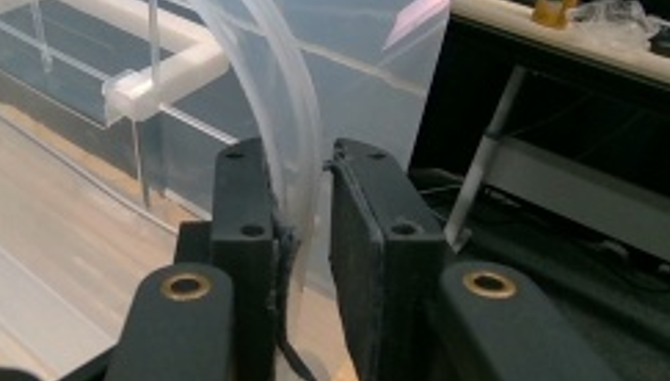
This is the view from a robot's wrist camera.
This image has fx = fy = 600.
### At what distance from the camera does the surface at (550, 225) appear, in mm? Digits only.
2074

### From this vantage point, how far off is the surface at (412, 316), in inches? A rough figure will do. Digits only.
3

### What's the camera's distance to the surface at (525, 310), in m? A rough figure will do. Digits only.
0.07

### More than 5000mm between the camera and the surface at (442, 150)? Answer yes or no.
No.

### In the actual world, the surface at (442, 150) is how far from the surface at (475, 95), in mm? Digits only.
233

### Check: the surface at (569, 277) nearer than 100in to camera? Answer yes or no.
Yes.

